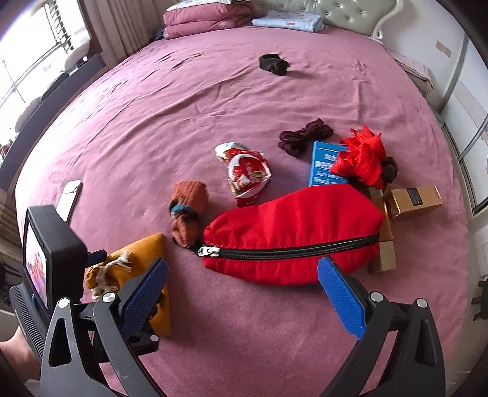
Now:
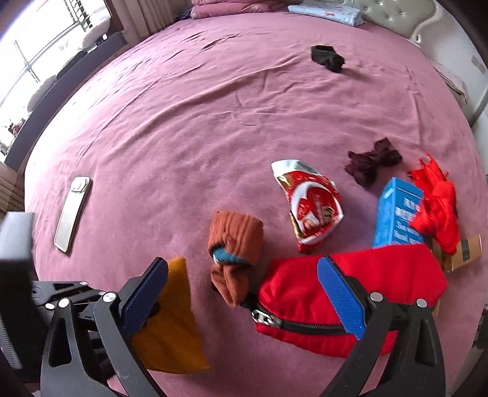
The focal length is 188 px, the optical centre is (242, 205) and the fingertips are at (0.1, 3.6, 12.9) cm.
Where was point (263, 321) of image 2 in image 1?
[206, 253]
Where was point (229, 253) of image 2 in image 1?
[180, 204]
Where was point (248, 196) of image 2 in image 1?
[200, 174]
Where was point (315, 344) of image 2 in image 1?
[249, 269]
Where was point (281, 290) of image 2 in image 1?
[217, 225]
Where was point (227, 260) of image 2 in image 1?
[179, 210]
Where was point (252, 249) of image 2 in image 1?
[197, 201]
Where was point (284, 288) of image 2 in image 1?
[219, 224]
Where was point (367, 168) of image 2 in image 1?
[295, 140]
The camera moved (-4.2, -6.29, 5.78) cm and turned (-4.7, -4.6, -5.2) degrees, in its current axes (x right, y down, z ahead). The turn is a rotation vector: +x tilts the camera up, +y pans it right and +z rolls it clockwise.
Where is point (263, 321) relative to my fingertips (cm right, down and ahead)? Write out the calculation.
In image 1: (206, 253)
Lens distortion: too large to triangulate
Estimated depth ≈ 13.0 cm
Right of the camera ≈ 1.7 cm
Down from the camera ≈ 9.4 cm
Offset = (right, down, depth) − fingertips = (1.7, 9.4, 13.0) − (0.1, 3.6, 12.9) = (1.6, 5.8, 0.1) cm
Would closing now pinch that exact spot? no
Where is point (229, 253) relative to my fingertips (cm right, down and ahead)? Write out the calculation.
In image 1: (180, 204)
Lens distortion: small
Corrected for the turn = (180, 204) rotated by (4.7, 4.6, 5.2) degrees = (197, 184)
Disparity in y = 184 − 253 = -69 px
Pixels from centre = 184 − 205 = -21 px
Depth = (focal length × move down − pixels from centre × move ahead) ÷ disparity = (188 × (-6.29) − (-21) × 5.78) ÷ (-69) = (-1182.52 − (-121.38)) ÷ (-69) = -1061.14 ÷ (-69) = 15.4 cm
Right of the camera ≈ -1.1 cm
Down from the camera ≈ 4.1 cm
Offset = (right, down, depth) − fingertips = (-1.1, 4.1, 15.4) − (0.1, 3.6, 12.9) = (-1.2, 0.5, 2.5) cm
Would closing now pinch that exact spot? no
